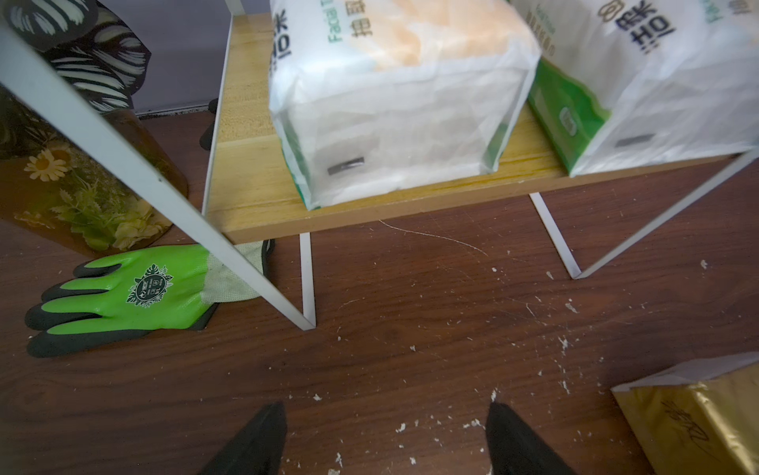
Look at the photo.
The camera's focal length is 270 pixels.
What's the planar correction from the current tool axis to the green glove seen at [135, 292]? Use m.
0.244 left; 0.063 down
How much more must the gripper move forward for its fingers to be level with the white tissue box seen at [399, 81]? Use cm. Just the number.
3.5
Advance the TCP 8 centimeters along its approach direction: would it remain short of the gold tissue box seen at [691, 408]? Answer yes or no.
no
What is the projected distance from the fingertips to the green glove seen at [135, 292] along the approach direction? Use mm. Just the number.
160
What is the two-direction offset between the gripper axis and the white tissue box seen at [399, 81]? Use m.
0.006 right; 0.096 up
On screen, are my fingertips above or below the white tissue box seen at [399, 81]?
below
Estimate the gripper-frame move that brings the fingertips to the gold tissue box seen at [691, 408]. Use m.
0.202 right; 0.071 down; 0.049 forward
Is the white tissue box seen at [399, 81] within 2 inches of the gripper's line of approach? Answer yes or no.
no
